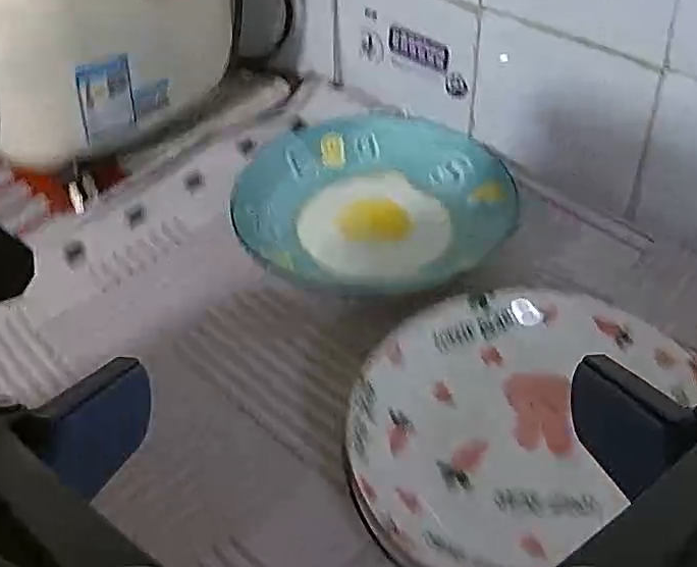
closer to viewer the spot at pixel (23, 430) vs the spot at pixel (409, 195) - the spot at pixel (23, 430)
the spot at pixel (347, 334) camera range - 48.1 cm
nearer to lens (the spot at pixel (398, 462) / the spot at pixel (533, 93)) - the spot at pixel (398, 462)
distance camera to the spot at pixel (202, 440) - 42.3 cm
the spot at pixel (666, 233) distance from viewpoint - 54.3 cm
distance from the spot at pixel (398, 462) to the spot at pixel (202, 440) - 11.5 cm
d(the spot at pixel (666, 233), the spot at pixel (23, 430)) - 53.4 cm
